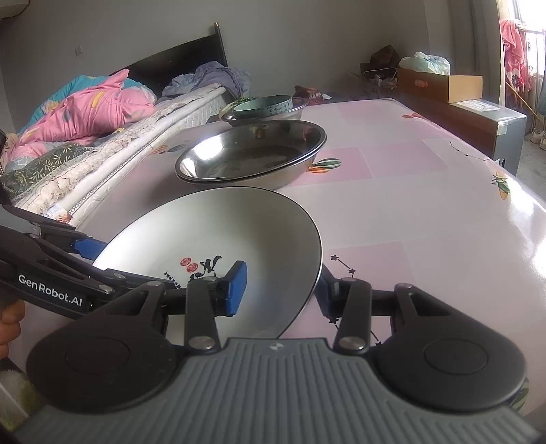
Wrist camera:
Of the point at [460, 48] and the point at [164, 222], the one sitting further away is the point at [460, 48].
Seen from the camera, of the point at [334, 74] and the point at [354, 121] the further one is the point at [334, 74].
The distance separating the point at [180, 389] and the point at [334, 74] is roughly 83in.
